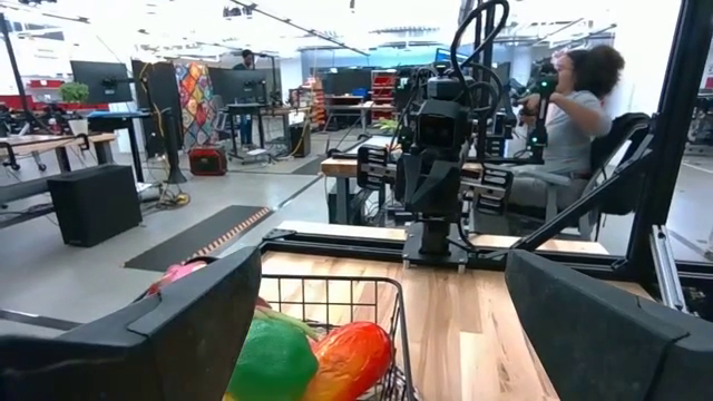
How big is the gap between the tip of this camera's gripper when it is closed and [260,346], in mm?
207

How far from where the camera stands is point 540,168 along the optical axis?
183.4cm

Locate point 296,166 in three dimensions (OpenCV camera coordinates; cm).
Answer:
(-91.4, -54.5, 533.3)

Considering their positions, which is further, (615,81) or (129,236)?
(129,236)

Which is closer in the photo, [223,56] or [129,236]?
[129,236]

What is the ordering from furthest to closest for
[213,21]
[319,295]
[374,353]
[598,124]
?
[213,21] → [598,124] → [319,295] → [374,353]

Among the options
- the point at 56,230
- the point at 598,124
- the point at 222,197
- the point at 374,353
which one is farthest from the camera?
the point at 222,197

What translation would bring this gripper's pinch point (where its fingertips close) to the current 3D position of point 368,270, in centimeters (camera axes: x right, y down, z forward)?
(0.8, 11.0, 59.3)

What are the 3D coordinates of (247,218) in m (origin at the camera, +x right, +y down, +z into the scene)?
(-1.048, 0.145, 3.406)

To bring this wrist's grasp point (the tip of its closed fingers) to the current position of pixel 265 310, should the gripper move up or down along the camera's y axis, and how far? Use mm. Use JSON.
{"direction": "down", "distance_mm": 91}

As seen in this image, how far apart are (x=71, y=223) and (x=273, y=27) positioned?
3764mm

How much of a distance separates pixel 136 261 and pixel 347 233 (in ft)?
7.946

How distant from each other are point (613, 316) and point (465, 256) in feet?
2.159

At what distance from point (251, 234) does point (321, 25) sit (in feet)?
11.591

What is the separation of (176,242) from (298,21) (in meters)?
3.697

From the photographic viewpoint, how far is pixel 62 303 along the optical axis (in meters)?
2.129

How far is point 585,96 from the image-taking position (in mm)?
1688

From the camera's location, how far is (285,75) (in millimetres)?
5508

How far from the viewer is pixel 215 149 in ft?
16.031

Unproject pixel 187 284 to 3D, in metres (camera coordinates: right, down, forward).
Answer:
(-0.037, 0.018, 0.078)

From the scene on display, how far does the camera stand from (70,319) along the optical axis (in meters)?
1.983

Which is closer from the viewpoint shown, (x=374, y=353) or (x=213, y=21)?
(x=374, y=353)

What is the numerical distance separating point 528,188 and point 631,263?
1291mm

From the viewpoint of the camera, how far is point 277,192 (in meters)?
4.151

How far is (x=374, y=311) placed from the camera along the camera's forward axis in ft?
1.864

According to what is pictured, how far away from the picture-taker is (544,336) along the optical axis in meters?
0.089

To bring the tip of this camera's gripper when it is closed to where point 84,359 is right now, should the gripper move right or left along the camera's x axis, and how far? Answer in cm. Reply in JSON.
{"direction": "left", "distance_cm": 4.6}
